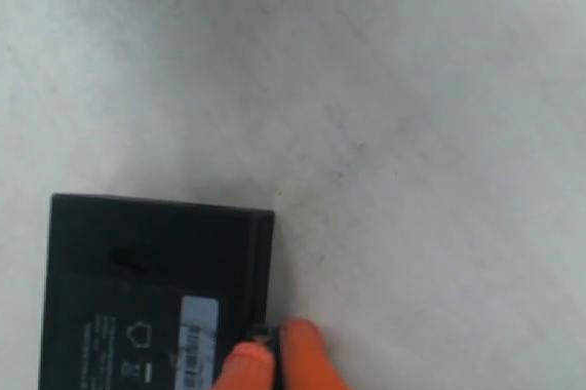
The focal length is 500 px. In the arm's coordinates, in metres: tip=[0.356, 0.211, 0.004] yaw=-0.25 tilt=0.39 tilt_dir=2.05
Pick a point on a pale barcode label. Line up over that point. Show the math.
Pale barcode label: pixel (199, 350)
Where the gripper would land: (296, 337)
Gap right in the image: about -0.014 m
Gap up in the image: about 0.006 m, ignoring height (the point only appears below the landing spot because of the viewpoint)
Image right, in the arm's axes = (cos(yaw), sin(yaw)) = (cos(-0.25), sin(-0.25)) = (0.969, -0.247)
Image up, in the arm's axes = (-sin(yaw), cos(yaw)) = (0.247, 0.969)
Move = gap right * image right + gap up * image up = -0.014 * (0.969, -0.247) + 0.006 * (0.247, 0.969) = (-0.012, 0.009) m
New position = tip + move = (0.356, 0.211) + (-0.012, 0.009) = (0.344, 0.220) m
Distance to move = sqrt((-0.012)^2 + 0.009^2) = 0.015 m
Lined up before moving (within 0.02 m)? 0.015 < 0.02, so yes
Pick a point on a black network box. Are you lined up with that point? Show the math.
Black network box: pixel (110, 278)
Where the gripper would land: (296, 337)
Gap right in the image: about -0.035 m
Gap up in the image: about 0.019 m
Image right, in the arm's axes = (cos(yaw), sin(yaw)) = (cos(-0.25), sin(-0.25)) = (0.969, -0.247)
Image up, in the arm's axes = (-sin(yaw), cos(yaw)) = (0.247, 0.969)
Move = gap right * image right + gap up * image up = -0.035 * (0.969, -0.247) + 0.019 * (0.247, 0.969) = (-0.029, 0.027) m
New position = tip + move = (0.356, 0.211) + (-0.029, 0.027) = (0.327, 0.238) m
Distance to move = sqrt((-0.029)^2 + 0.027^2) = 0.040 m
Lined up (within 0.02 m)? 0.040 >= 0.02, so no
